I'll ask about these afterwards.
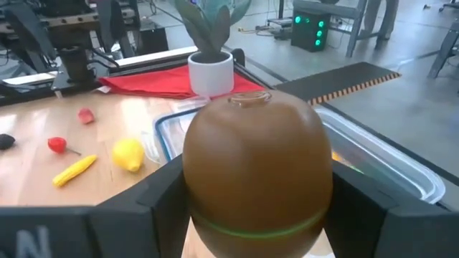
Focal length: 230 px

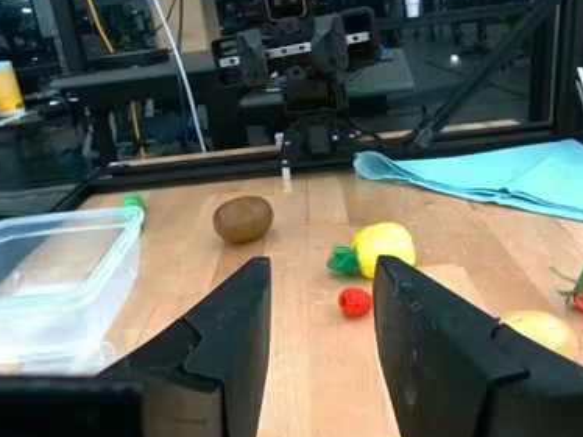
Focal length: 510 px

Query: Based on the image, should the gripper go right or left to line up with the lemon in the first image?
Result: left
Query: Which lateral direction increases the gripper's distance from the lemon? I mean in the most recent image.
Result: left
